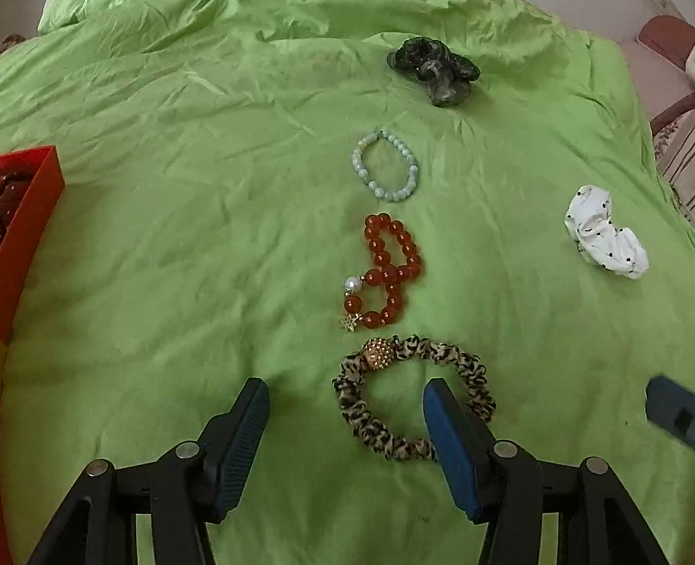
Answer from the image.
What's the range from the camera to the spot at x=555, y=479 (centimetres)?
6.0
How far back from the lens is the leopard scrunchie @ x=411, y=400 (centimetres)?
12.3
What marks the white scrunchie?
The white scrunchie has small dark dots on it.
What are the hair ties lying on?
A wrinkled green cloth
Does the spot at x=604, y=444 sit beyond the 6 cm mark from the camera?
yes
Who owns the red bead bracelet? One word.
Can't tell; the photo doesn't show who owns it.
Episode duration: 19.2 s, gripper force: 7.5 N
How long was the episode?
19.2 s
